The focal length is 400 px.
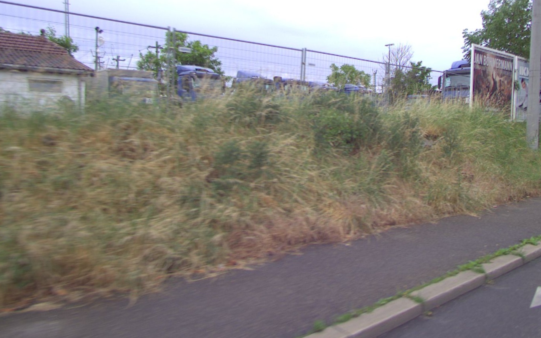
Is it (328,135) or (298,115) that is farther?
(298,115)

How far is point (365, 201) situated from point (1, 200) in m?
4.89

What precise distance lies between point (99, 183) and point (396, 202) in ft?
15.1

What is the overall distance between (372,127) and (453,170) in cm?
207

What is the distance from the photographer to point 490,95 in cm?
1521

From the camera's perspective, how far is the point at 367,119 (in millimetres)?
8907

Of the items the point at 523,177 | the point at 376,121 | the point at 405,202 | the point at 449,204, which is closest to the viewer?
the point at 405,202

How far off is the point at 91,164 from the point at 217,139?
8.25 feet

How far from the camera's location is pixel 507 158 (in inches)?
377

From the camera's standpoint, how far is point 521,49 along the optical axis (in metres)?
18.0

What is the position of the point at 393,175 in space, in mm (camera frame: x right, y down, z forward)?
(2412, 115, 7663)

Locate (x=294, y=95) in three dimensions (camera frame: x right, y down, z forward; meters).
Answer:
(0.60, -1.74, 9.66)

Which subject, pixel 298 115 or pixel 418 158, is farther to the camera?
pixel 298 115

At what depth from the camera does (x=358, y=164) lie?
7.25 meters

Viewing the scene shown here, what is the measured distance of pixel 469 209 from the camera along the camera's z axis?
7.41 m

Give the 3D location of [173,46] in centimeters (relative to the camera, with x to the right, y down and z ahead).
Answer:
(-193, -236, 793)

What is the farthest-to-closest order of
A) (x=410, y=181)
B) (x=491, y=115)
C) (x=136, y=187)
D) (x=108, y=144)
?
1. (x=491, y=115)
2. (x=410, y=181)
3. (x=108, y=144)
4. (x=136, y=187)

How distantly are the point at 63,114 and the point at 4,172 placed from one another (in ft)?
6.08

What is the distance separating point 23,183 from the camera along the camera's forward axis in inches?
181

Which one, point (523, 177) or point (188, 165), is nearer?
point (188, 165)

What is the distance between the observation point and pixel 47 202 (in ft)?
12.6

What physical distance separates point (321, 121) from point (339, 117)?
1.92ft

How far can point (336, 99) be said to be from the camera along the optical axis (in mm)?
9342
